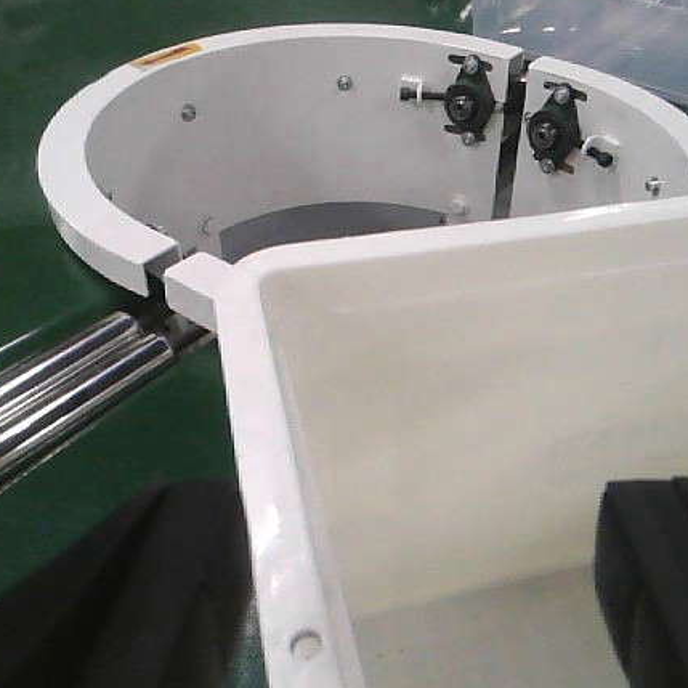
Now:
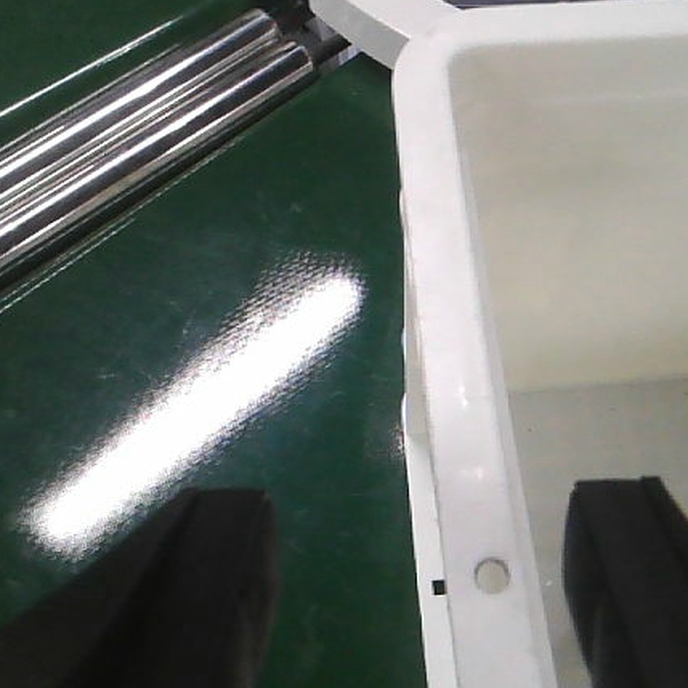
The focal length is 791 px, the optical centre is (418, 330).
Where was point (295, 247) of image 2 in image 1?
hidden
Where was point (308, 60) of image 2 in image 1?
[168, 347]
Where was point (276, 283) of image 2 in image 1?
hidden
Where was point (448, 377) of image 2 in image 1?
[264, 498]
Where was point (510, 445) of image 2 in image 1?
[321, 544]
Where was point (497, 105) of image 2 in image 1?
[307, 314]
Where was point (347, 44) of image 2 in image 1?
[205, 331]
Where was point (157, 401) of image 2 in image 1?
hidden
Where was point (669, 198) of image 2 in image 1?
[469, 385]
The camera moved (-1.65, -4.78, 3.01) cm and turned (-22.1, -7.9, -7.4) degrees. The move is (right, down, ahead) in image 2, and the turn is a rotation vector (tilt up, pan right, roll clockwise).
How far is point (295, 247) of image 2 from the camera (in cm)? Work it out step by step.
Match in image 1: hidden, so can't triangulate
Estimated depth ≈ 44.7 cm
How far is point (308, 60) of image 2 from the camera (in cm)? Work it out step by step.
Match in image 1: (168, 347)
Lens distortion: small
Corrected for the turn = (168, 347) rotated by (22.1, 7.9, 7.4) degrees = (291, 6)
Parallax in y = 6 - 60 = -54 px
Pixels from centre = 6 - 330 = -324 px
Depth = (focal length * move down - pixels from centre * move ahead) / parallax = (791 * (-4.78) - (-324) * 3.01) / (-54) = (-3780.98 - (-975.24)) / (-54) = -2805.74 / (-54) = 52.0 cm
